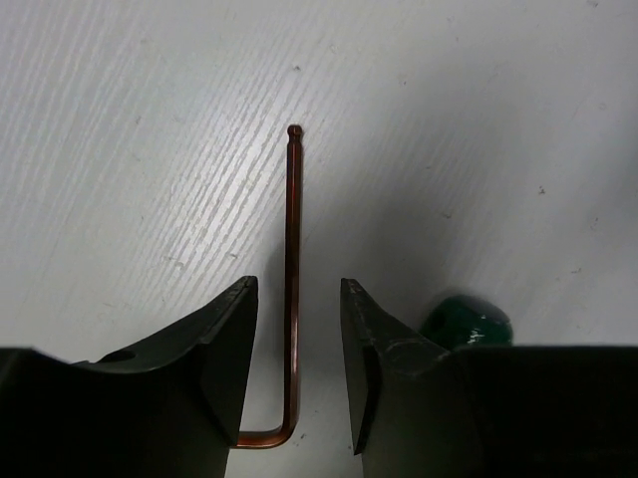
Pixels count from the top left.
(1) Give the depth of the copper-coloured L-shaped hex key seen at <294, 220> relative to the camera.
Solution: About 164 millimeters.
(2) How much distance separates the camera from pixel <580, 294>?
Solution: 171 millimeters.
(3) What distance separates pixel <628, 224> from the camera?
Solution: The depth is 166 millimeters.
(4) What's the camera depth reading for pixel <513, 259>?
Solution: Depth: 169 millimeters.
